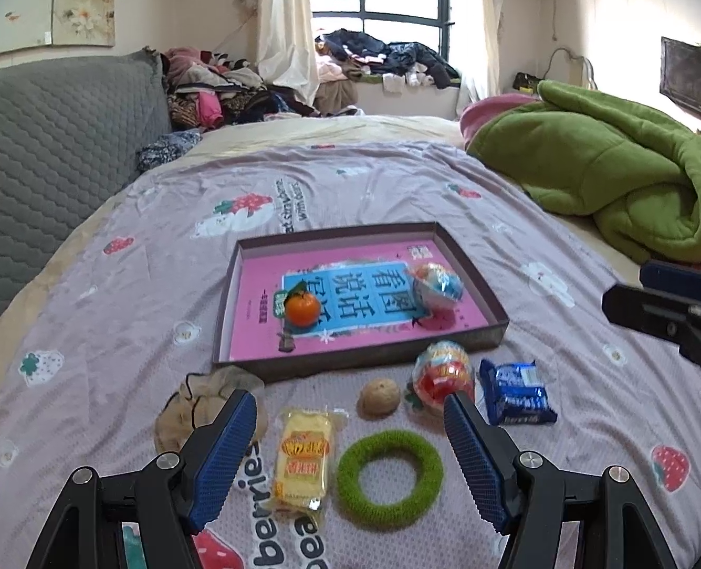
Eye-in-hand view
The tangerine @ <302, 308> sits 34 cm from the camera.
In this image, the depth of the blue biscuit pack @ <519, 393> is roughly 24 cm.
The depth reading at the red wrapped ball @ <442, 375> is 24 cm.
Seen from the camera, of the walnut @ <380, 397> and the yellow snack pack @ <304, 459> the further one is the walnut.
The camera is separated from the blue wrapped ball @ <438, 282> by 33 cm.
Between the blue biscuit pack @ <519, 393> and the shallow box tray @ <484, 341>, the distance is 8 cm.
